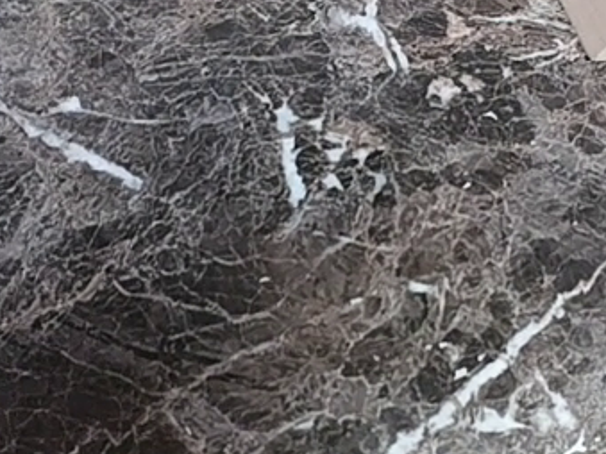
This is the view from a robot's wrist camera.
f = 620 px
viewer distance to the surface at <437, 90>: 24.0 centimetres.
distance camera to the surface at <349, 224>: 21.5 centimetres.
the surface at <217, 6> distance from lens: 23.2 centimetres.
